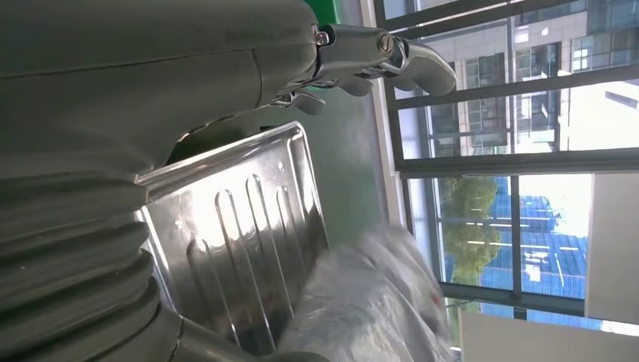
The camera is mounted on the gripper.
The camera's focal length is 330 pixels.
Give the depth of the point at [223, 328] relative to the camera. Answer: 27.6 centimetres.
